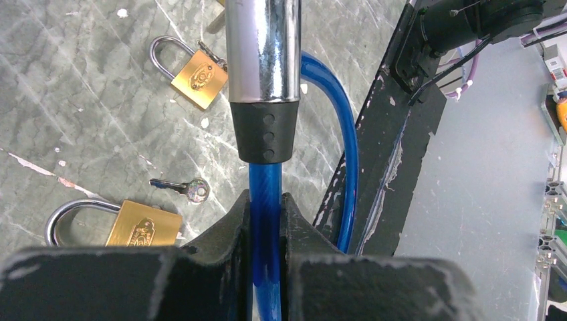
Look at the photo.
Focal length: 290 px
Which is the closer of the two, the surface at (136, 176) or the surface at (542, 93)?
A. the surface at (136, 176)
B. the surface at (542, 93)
A
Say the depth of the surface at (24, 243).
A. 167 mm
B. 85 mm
A
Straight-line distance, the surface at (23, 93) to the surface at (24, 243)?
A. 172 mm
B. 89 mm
B
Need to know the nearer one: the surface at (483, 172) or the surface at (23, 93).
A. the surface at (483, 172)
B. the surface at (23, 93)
B
